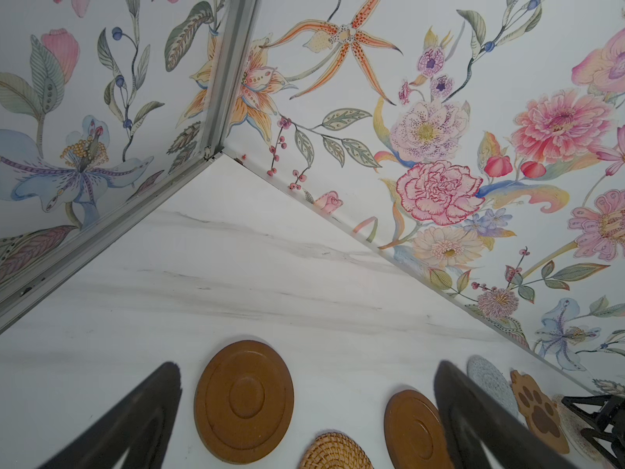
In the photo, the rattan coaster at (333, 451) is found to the right of the gripper.
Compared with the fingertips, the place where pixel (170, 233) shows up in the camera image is higher.
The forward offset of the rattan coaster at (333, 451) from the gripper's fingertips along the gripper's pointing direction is 4 inches.
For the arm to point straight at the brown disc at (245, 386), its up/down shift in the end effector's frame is 8 inches down.
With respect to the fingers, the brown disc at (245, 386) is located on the left.
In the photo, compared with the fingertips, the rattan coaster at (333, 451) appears lower.
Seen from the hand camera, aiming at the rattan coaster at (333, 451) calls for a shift down.
